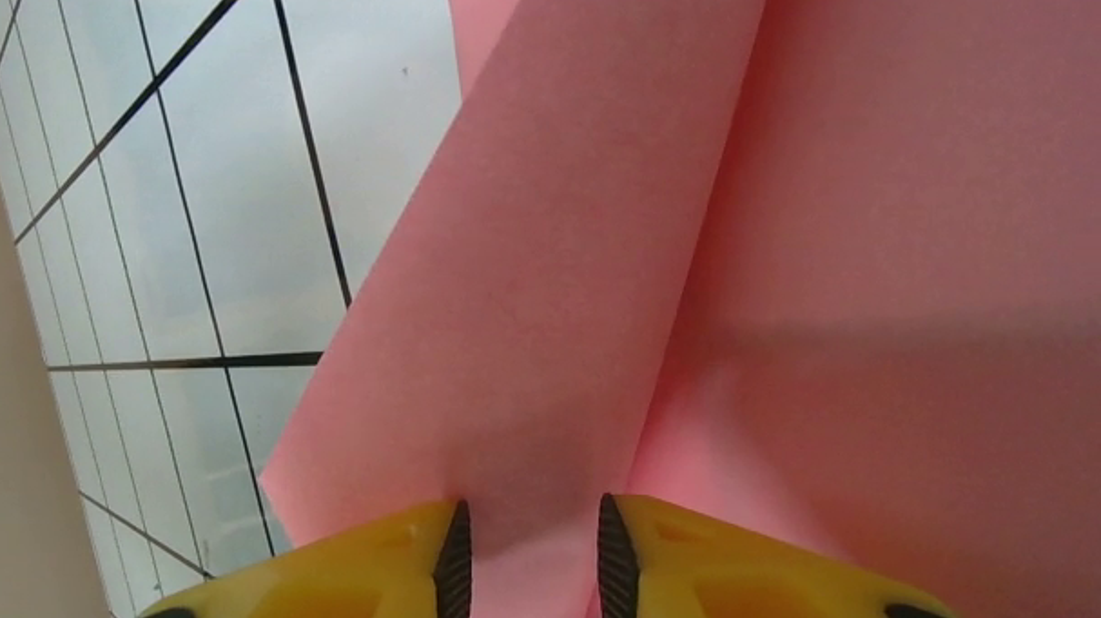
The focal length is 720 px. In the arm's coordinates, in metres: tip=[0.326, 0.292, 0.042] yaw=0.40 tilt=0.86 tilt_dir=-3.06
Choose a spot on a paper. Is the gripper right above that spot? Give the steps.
Paper: at (873, 394)
Going straight down, the gripper lands at: (546, 529)
Gap right in the image ≈ 0.029 m
Gap up in the image ≈ 0.020 m
Image right, in the arm's axes = (cos(yaw), sin(yaw)) = (cos(0.40), sin(0.40)) = (0.921, 0.389)
Image up, in the arm's axes = (-sin(yaw), cos(yaw)) = (-0.389, 0.921)
Move = gap right × image right + gap up × image up = 0.029 × (0.921, 0.389) + 0.020 × (-0.389, 0.921) = (0.019, 0.030) m
Goal = tip + move = (0.326, 0.292) + (0.019, 0.030) = (0.345, 0.322) m
Distance to move = √(0.019² + 0.030²) = 0.036 m
Lined up (within 0.02 m)? 0.036 ≥ 0.02, so no
